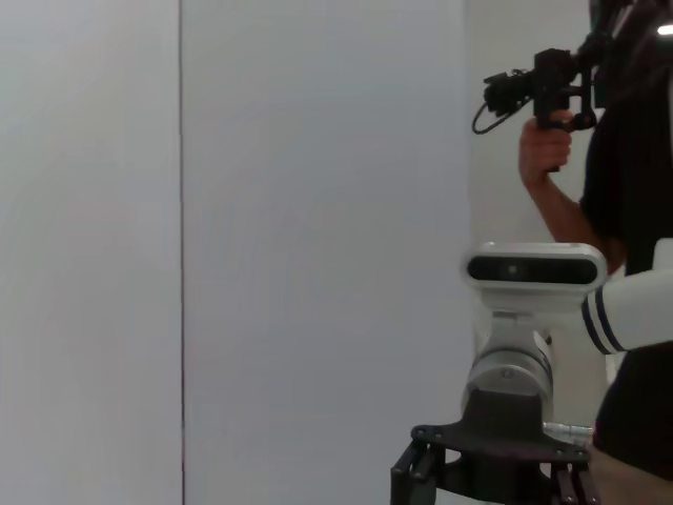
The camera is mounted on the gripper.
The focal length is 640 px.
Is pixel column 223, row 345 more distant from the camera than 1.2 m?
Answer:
No
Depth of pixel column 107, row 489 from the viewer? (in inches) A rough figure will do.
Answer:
Around 26 in.
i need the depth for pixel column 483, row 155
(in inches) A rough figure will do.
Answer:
Estimated at 68 in.
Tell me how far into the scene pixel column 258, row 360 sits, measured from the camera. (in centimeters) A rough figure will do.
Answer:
It's 84 cm away.
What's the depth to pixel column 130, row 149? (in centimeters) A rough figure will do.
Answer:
Looks like 75 cm.
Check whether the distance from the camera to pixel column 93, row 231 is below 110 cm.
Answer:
Yes
